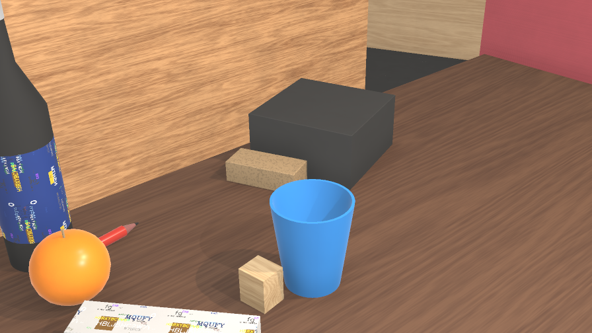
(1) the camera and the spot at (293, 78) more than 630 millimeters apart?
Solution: yes
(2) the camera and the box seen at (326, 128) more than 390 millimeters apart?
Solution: yes
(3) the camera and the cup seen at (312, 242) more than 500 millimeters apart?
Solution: yes
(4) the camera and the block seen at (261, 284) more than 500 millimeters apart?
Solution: yes
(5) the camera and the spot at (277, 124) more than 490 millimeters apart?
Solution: yes
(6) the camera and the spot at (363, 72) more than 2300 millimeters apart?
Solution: no
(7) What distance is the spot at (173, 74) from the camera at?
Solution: Approximately 1339 millimeters.
